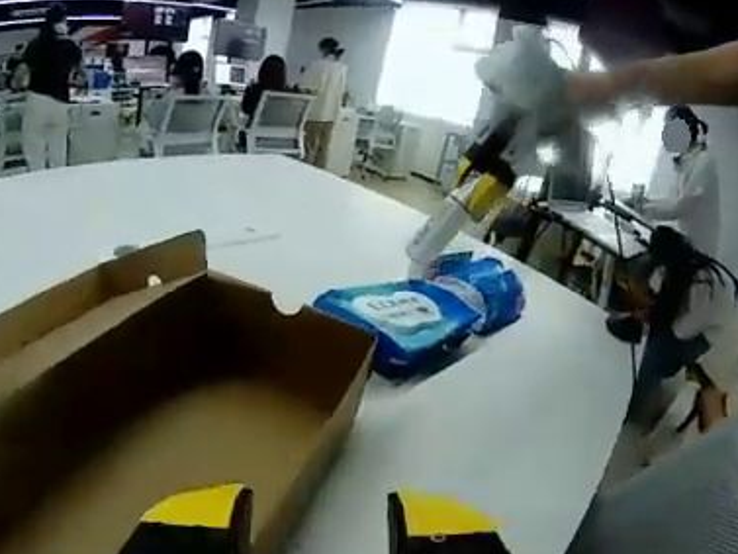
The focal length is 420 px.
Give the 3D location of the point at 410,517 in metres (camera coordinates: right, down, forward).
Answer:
(0.012, 0.059, 0.089)

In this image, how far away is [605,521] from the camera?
0.269 meters

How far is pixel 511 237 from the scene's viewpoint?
8.020 ft

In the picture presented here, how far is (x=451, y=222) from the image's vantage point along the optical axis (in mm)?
436

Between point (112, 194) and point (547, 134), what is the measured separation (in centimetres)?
74.6

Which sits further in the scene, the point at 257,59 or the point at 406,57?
the point at 406,57

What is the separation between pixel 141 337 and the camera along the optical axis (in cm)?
26.7

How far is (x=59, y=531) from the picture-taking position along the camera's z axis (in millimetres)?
164

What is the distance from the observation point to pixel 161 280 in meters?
0.351

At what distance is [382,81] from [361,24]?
890mm

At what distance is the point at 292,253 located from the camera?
2.004 ft

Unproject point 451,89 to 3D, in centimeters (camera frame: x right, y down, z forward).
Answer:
(100.8, -219.7, 443.9)

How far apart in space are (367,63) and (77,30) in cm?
408.4

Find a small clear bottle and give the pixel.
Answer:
(429, 251)

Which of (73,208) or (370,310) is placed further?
(73,208)

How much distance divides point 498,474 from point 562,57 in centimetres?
40.7

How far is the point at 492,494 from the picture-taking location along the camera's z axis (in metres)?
0.292
